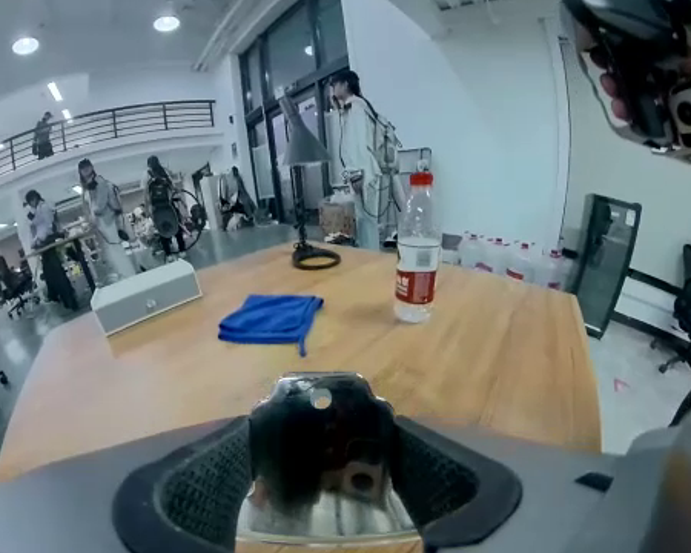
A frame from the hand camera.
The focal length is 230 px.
Depth reading at the point at <512, 363>?
Answer:
26.6 cm
How far apart are the point at <221, 211> and the point at <458, 344> in real space, point to point?
Answer:
582.9 cm
Tell me the distance from the viewpoint to the point at <458, 344>.
Answer:
31.2 cm
I'd like the distance from the camera to the point at <289, 387>.
Answer:
8.0 cm
Can you tell how much farther the camera is from the point at <168, 120> than from the point at <381, 314>?
Answer:
346.4 cm
Which has the lower depth value, the point at <369, 306> or the point at <221, 211>?
Answer:
The point at <369, 306>
